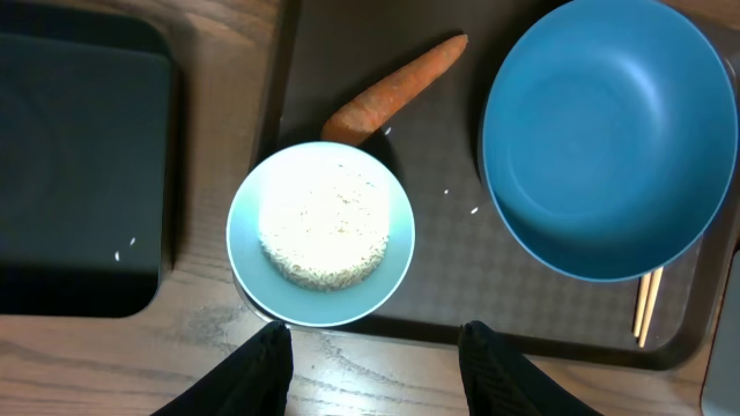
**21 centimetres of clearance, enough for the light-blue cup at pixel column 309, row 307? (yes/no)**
Yes

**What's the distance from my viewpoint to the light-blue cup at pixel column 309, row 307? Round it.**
26 centimetres

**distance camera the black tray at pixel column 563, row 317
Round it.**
32 centimetres

